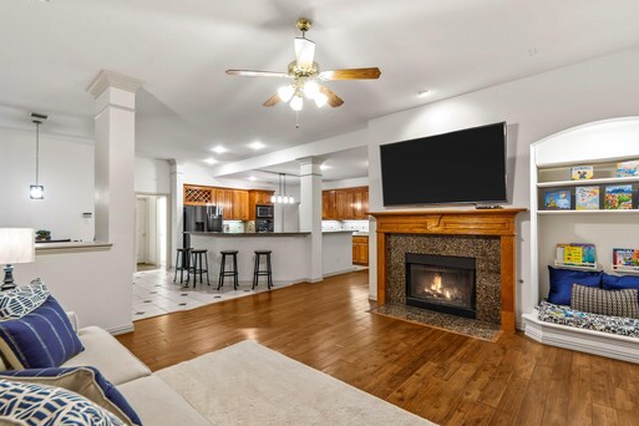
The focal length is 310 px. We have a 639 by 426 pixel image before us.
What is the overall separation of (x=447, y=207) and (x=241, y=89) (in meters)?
3.03

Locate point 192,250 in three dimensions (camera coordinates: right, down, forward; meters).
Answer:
(-2.55, 0.77, 6.12)

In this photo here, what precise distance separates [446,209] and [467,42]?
1.98 meters

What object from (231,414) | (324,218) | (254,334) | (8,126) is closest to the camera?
(231,414)

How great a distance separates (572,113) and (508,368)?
2.64 meters

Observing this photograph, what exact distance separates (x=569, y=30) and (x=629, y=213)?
1883 mm

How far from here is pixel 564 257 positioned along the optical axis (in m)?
3.41

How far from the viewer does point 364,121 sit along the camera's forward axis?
4.95 meters

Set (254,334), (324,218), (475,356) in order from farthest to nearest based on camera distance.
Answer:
(324,218) > (254,334) > (475,356)

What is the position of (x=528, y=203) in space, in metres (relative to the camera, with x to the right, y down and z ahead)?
(2.36, -0.10, 3.53)

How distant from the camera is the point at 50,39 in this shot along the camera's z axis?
2.73 metres

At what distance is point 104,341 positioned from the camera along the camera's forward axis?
1.97 metres

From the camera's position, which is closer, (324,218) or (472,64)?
(472,64)

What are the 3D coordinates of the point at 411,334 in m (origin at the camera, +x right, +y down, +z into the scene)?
(1.02, 1.37, 3.44)

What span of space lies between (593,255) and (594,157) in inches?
40.1

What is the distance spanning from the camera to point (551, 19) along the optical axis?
8.35ft

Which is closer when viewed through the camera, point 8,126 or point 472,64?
point 472,64

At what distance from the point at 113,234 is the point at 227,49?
7.77ft

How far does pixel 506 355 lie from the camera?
290cm

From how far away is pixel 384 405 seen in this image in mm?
2106

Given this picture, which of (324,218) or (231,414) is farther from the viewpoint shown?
(324,218)

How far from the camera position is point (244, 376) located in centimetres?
247

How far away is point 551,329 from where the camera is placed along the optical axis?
123 inches
